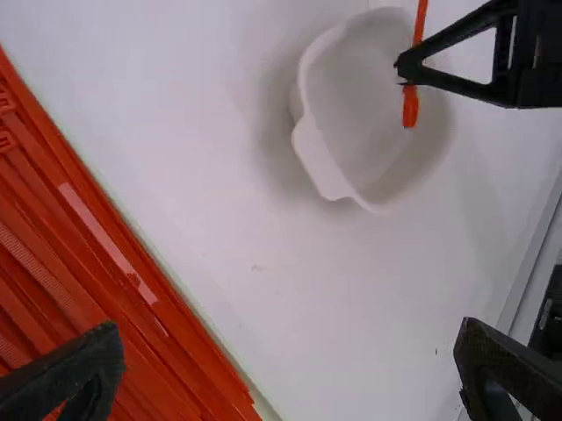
What's the additional depth of the bowl at x=334, y=167 compared with the point at x=149, y=322?
1. 3 inches
2. 2 inches
3. 1 inch
4. 4 inches
Answer: 2
Along the optical axis, what's the offset from the point at x=44, y=117 to the point at x=385, y=185?
1. 3 inches
2. 11 inches
3. 6 inches
4. 19 inches
Answer: 3
Which is at less depth: the point at x=534, y=263 or the point at x=397, y=166?
1. the point at x=534, y=263
2. the point at x=397, y=166
Answer: 2
From where the camera is, is the point at x=44, y=380 the more distant one compared to the point at x=493, y=106?
1. No
2. Yes
Answer: 1
